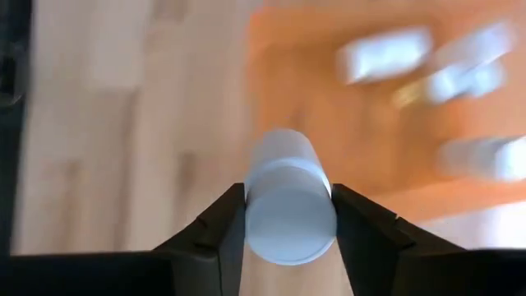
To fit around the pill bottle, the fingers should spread 0.029 meters.
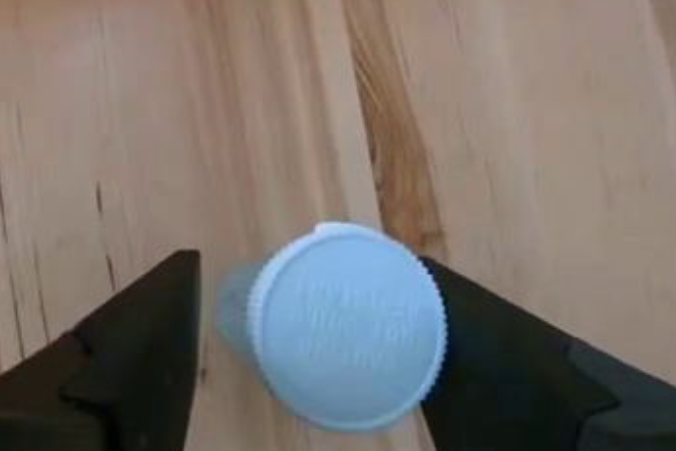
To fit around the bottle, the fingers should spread 0.026 meters.
